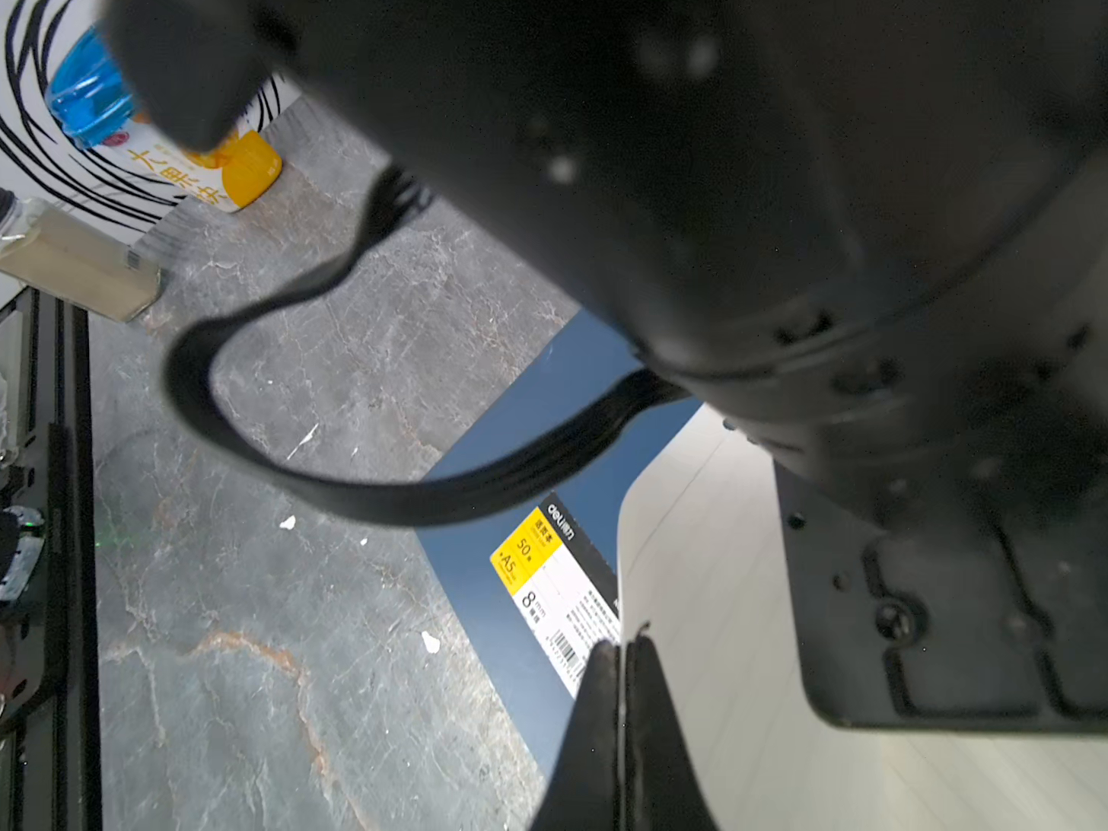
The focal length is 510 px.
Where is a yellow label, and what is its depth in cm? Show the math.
Location: (527, 547)
Endpoints: (501, 577), (550, 525)
Size in pixels = sqrt((550 - 501)^2 + (577 - 525)^2) = 71 px
Actual size ≈ 3.1 cm
Distance from the camera = focal length * actual size / size in pixels = 510 * 3.1 / 71 = 22.3 cm
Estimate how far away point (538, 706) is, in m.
0.20
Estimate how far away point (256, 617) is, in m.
0.26
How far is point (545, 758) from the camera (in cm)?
19.5
